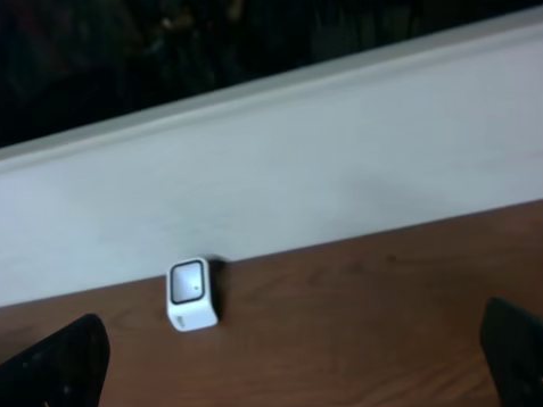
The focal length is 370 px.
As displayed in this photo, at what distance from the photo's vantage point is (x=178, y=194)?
0.728 metres

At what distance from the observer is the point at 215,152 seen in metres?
0.665

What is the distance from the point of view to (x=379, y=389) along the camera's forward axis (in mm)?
584

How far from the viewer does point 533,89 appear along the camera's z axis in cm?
60.1

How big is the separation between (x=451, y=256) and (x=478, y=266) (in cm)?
5.2

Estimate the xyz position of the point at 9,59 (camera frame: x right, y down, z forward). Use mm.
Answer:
(-524, -289, 749)

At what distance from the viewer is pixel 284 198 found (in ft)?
2.430

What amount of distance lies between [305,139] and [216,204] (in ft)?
0.740

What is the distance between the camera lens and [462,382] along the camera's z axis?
1.833ft

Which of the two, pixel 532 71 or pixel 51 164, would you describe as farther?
pixel 51 164

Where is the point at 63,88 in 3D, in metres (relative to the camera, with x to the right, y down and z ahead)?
(-0.419, -0.233, 0.751)

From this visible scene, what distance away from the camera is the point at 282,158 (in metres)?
0.677

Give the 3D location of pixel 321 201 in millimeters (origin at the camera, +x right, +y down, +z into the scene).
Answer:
(102, -3, 748)

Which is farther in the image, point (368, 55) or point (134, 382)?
point (134, 382)

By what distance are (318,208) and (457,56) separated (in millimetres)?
368

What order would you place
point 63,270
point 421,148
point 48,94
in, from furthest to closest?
point 63,270 → point 48,94 → point 421,148

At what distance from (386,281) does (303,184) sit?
0.252m

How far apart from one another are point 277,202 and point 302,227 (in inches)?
3.59

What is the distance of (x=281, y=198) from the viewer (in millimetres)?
740

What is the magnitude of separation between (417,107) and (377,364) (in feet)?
1.441

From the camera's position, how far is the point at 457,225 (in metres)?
0.778

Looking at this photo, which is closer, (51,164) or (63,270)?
(51,164)

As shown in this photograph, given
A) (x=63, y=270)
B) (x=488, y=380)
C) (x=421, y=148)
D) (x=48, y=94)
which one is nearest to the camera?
(x=488, y=380)
